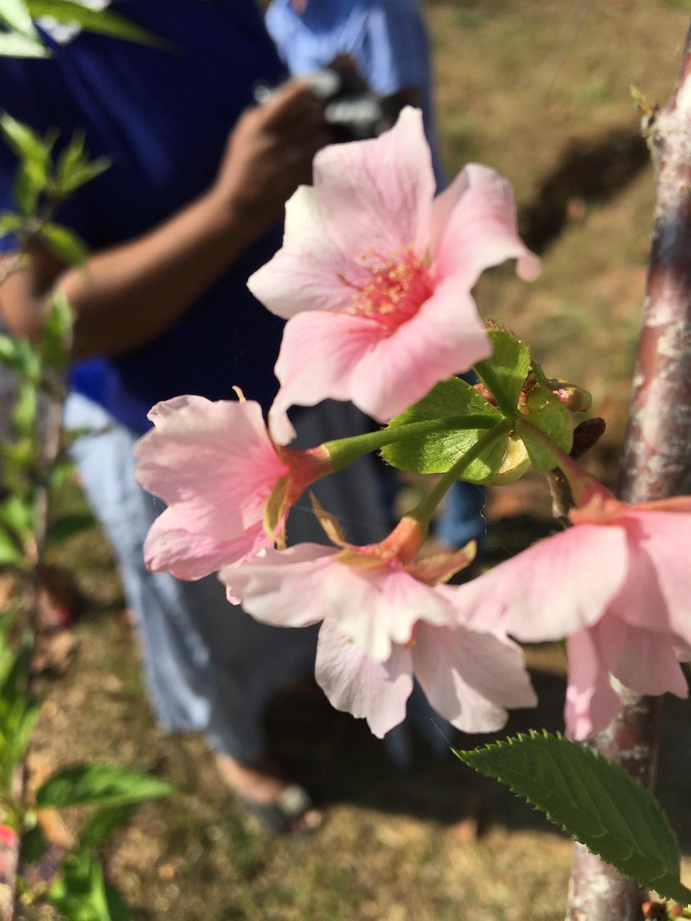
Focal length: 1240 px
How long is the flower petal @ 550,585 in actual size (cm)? 1.8
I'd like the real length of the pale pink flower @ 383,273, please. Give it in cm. 4.0
